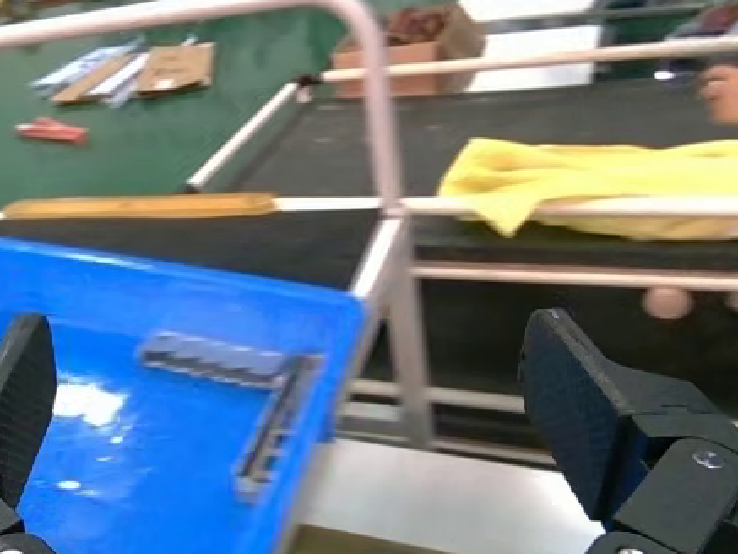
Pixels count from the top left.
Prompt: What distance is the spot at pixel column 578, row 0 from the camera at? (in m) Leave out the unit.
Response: 3.172

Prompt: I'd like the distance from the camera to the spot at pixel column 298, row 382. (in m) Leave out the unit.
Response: 0.522

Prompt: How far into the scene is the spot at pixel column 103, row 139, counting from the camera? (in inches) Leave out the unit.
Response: 179.9

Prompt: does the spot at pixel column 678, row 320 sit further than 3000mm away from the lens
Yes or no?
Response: No.

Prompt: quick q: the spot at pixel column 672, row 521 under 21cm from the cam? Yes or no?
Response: Yes.

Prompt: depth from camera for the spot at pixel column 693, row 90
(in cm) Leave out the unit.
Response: 148.8

